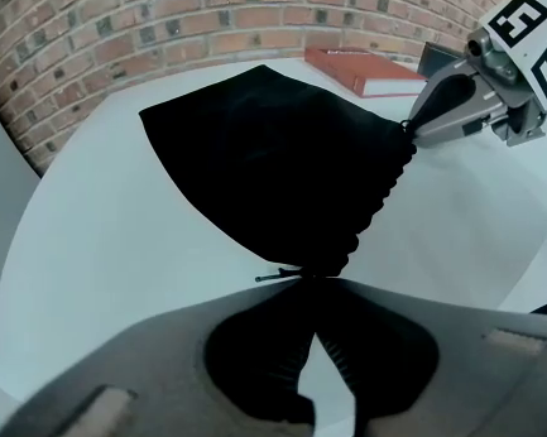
> How far away from the viewer does the bag seen at <269, 158> sit?
~16.7 cm
> Camera-to-surface at <182, 270> range?
~12.8 cm
> In terms of distance from the camera, by what margin does the surface at <137, 133> exceed the surface at <455, 284>?
~13.7 cm
> From the camera's point of view, which is nearer: the surface at <306, 96> or the surface at <157, 217>?
the surface at <157, 217>
